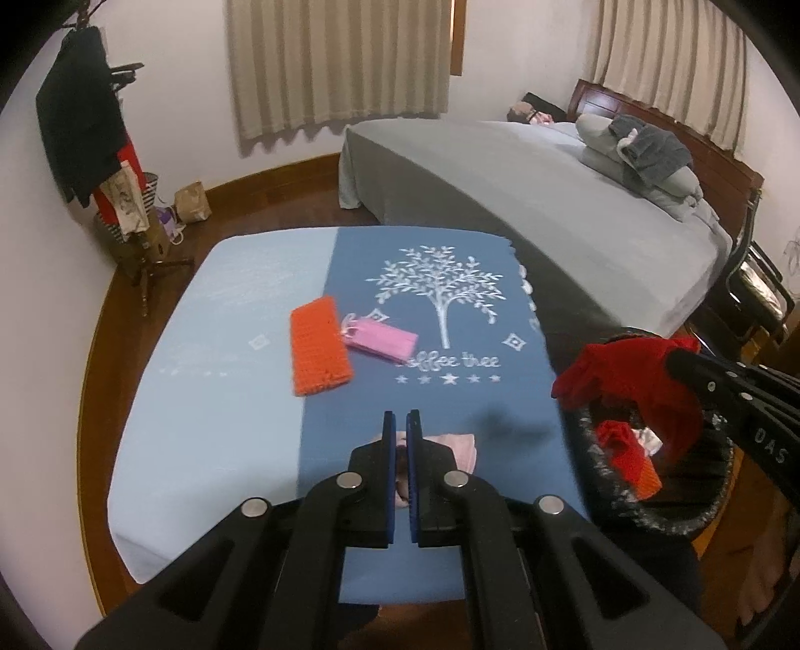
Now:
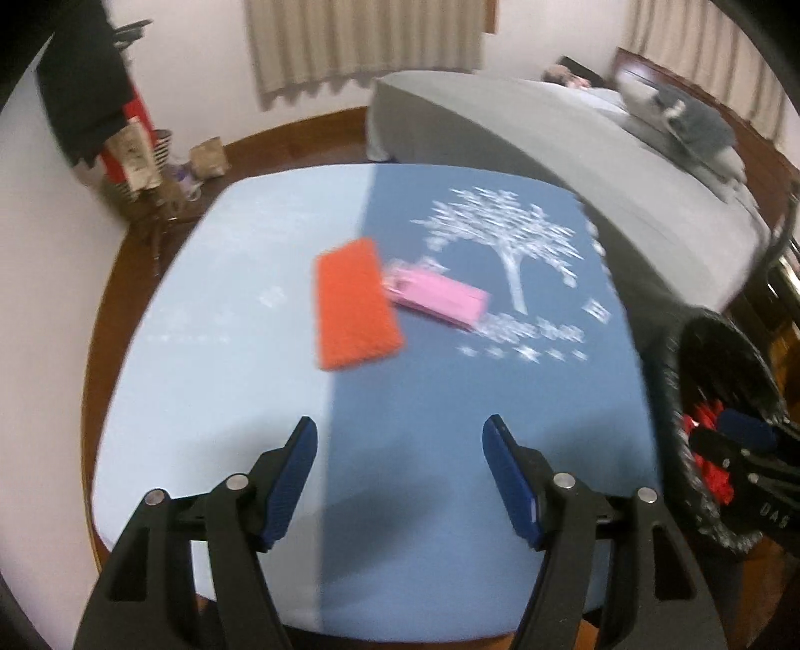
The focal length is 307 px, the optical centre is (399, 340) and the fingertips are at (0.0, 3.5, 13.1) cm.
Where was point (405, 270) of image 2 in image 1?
[355, 321]
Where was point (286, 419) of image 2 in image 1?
[270, 432]
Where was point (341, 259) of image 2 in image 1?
[309, 314]
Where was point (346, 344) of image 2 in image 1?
[313, 376]
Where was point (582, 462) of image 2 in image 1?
[494, 461]
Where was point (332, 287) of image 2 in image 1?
[303, 334]
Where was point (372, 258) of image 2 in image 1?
[332, 312]
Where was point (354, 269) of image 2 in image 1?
[319, 320]
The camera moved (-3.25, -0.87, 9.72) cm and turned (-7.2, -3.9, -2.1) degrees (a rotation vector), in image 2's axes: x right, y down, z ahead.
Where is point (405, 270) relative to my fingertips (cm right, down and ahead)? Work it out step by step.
In image 1: (355, 321)
Lens distortion: small
Without the rotation = (355, 321) rotated by (7.2, 3.9, 2.1) degrees = (377, 281)
Parallax in x = 377 - 405 = -28 px
Pixels from centre = 377 - 399 = -22 px
Depth = (focal length · move right - pixels from centre · move ahead) / parallax = (307 · (-3.25) - (-22) · 9.72) / (-28) = (-997.75 - (-213.84)) / (-28) = -783.91 / (-28) = 28.0 cm
Right of the camera = (x - centre x) · depth / focal length = (405 - 399) · 28.0 / 307 = 0.5 cm
Down from the camera = (y - centre y) · depth / focal length = (270 - 340) · 28.0 / 307 = -6.4 cm
From the fingertips = (right, down, depth) - fingertips = (0.5, -6.4, 28.0) - (0.0, 3.5, 13.1) = (0.5, -9.9, 14.9) cm
Between the fingers? no
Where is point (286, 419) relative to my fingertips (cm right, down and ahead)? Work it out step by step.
In image 1: (270, 432)
Lens distortion: too large to triangulate
Estimated depth ≈ 23.1 cm
Right of the camera ≈ -9.1 cm
Down from the camera ≈ 6.4 cm
From the fingertips = (right, down, depth) - fingertips = (-9.1, 6.4, 23.1) - (0.0, 3.5, 13.1) = (-9.1, 2.9, 10.0) cm
Between the fingers? no
